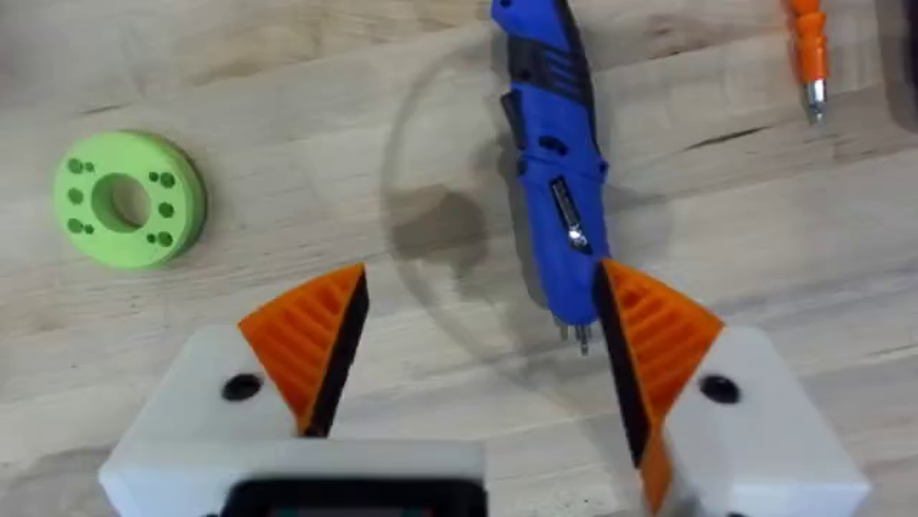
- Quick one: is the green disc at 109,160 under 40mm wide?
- No
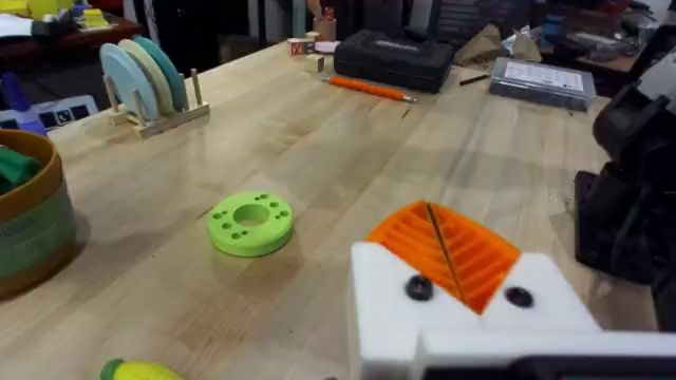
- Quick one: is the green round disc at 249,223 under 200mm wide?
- Yes
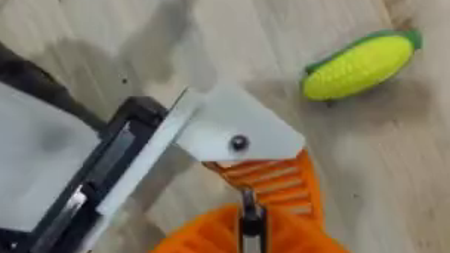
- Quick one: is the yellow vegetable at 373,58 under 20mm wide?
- No
